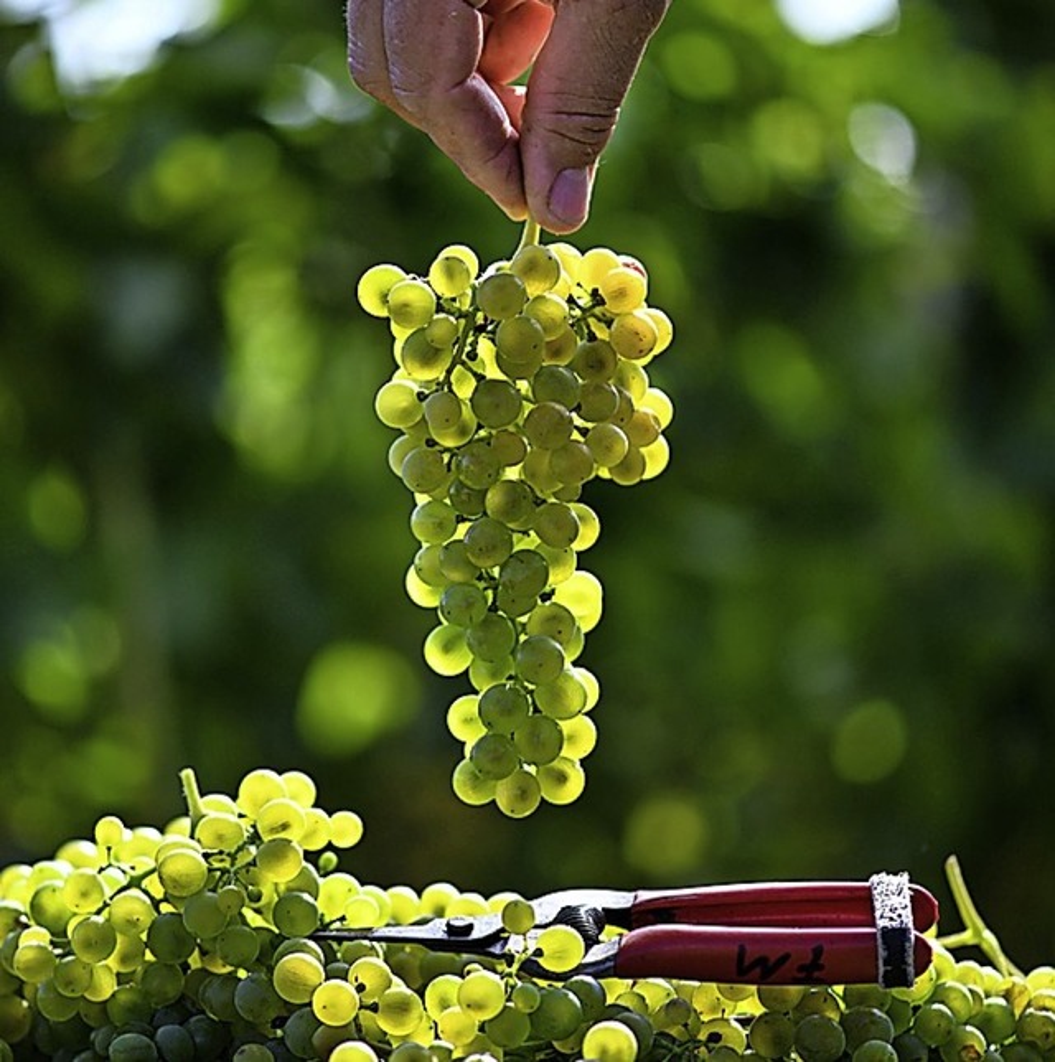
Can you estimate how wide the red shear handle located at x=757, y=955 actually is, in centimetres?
1.5 cm.
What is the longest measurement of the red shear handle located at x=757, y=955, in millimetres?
91 mm.
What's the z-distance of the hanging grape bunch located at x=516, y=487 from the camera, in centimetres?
86.7 cm.
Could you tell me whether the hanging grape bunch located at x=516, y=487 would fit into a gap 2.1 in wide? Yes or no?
No.
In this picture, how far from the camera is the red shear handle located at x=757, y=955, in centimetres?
82.1 cm.
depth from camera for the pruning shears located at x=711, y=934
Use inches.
32.5 in.
